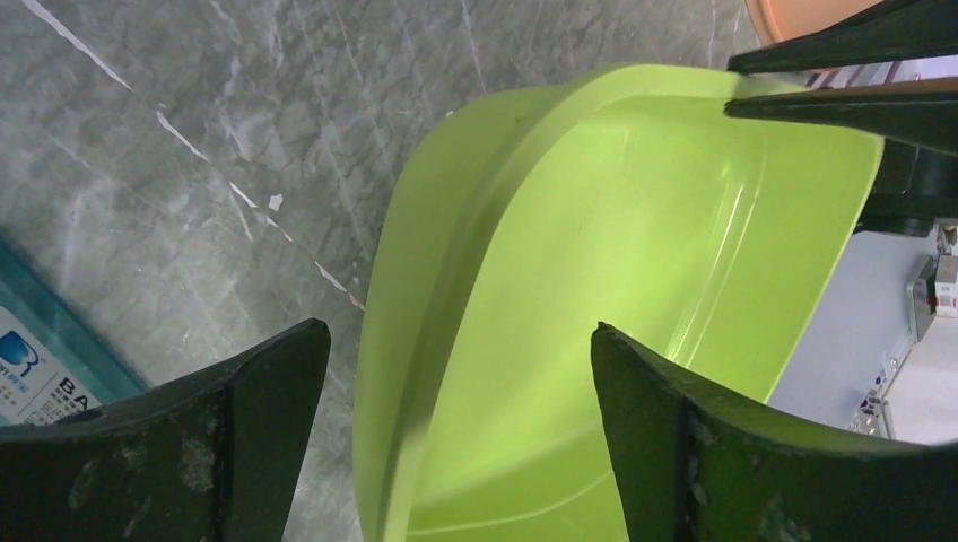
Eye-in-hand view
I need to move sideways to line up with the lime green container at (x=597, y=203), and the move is 7 cm to the right.
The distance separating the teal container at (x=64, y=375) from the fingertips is 18 cm.
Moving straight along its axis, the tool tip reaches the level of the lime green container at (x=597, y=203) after 12 cm.
